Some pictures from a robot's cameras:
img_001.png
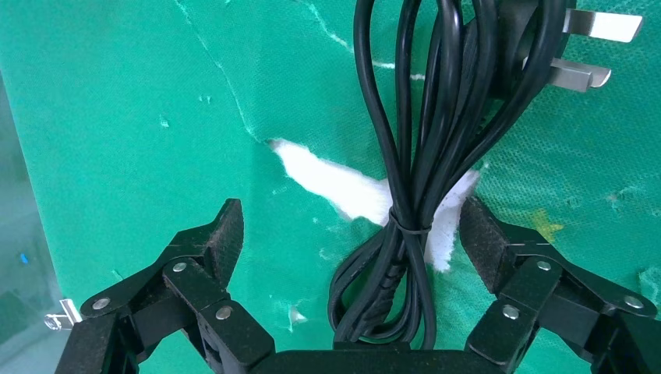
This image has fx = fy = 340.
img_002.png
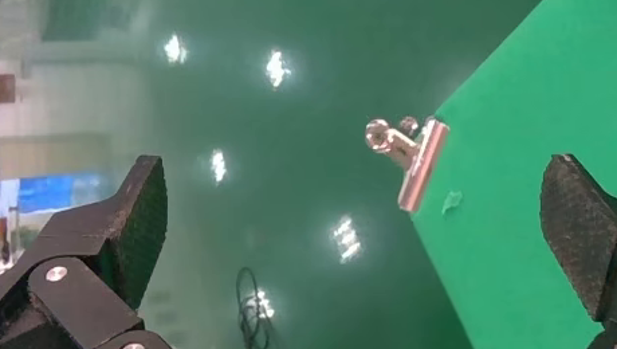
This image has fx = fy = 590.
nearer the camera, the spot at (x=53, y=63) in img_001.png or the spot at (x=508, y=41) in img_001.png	spot at (x=508, y=41) in img_001.png
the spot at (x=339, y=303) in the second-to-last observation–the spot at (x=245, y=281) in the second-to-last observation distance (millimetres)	76
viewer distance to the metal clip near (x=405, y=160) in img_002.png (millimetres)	454
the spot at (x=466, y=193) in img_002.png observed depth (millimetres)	405
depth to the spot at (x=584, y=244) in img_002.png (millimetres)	132
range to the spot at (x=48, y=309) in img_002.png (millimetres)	98
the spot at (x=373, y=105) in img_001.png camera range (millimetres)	130
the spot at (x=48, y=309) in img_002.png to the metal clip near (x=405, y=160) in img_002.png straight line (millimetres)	377
